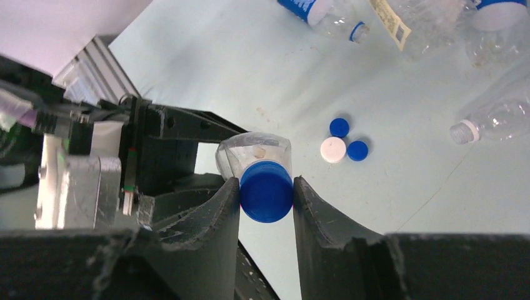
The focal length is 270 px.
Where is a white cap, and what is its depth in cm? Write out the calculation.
Pixel: (334, 145)
Edge pixels: (320, 150), (345, 150)
Span in pixels = 345 − 320 = 25 px
Actual span ≈ 3.7 cm
Depth = focal length × actual span / span in pixels = 270 × 3.7 / 25 = 40.0 cm
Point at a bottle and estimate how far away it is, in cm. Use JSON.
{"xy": [330, 15], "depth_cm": 42.0}
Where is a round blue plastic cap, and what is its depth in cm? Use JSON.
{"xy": [339, 126], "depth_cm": 41.8}
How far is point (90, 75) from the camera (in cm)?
61.4
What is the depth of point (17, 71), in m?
0.218
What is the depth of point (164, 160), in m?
0.202
